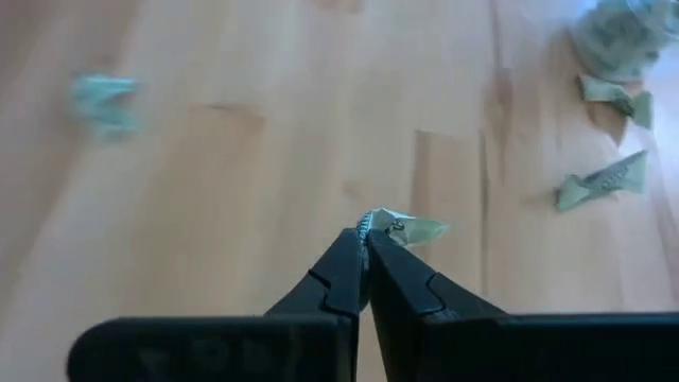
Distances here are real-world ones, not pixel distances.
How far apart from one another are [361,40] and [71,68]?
0.563ft

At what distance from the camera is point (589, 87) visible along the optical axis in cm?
24.3

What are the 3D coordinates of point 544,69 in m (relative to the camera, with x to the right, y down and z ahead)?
(0.149, -0.086, 0.248)

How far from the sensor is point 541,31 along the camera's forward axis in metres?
0.261

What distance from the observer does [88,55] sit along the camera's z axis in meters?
0.196

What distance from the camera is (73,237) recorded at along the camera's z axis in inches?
6.44

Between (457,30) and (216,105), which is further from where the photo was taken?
(457,30)

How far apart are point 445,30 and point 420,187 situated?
12.4cm

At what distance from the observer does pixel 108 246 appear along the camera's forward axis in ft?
0.540

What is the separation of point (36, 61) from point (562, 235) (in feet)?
1.040

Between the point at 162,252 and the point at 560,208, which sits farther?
the point at 560,208

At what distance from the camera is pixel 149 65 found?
200 mm

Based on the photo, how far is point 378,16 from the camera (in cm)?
24.0

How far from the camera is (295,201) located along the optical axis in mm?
187

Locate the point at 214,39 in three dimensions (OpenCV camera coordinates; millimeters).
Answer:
(-76, -92, 212)

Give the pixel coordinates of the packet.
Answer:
[419,227]

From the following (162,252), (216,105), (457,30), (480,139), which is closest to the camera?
(162,252)

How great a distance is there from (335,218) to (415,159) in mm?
61
